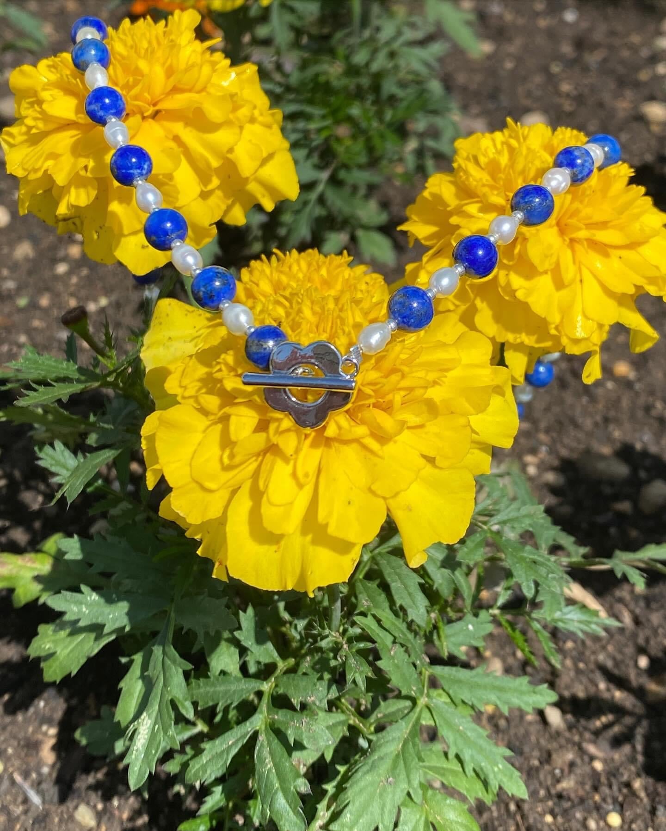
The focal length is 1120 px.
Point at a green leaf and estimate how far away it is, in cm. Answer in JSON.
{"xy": [158, 708], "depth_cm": 26.1}
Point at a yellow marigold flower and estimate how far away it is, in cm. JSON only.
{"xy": [338, 463], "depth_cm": 21.6}
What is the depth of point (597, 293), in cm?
24.5
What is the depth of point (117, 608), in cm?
27.8
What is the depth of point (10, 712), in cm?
32.4
